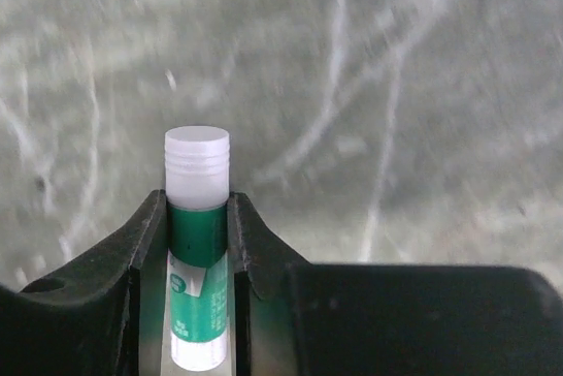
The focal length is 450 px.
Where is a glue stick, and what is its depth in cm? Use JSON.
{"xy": [197, 143], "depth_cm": 12.8}
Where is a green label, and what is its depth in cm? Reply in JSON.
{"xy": [197, 302], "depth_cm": 14.0}
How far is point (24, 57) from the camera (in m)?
0.15
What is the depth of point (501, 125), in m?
0.14
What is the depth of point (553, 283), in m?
0.16
